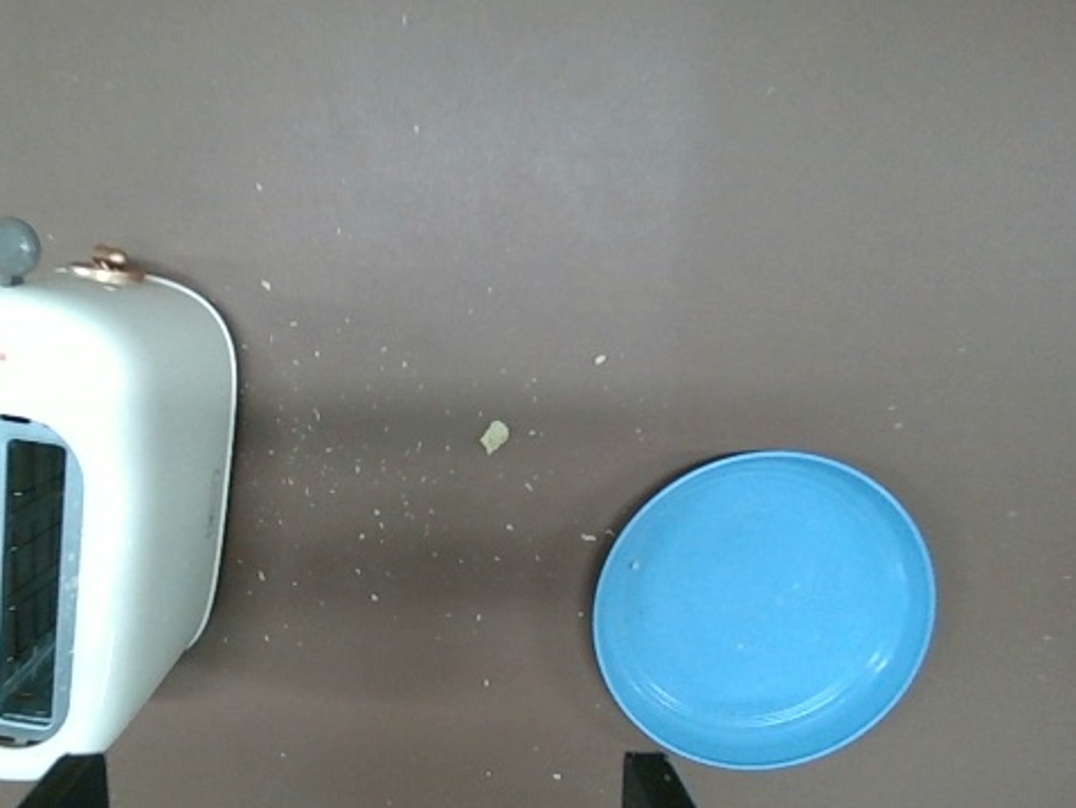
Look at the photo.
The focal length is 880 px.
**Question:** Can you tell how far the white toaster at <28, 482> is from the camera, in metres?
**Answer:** 0.373 metres

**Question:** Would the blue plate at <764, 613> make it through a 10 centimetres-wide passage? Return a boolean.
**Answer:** False

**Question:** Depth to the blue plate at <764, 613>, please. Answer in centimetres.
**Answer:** 52.4 centimetres

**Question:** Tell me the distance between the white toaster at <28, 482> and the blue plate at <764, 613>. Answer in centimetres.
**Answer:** 41.3 centimetres

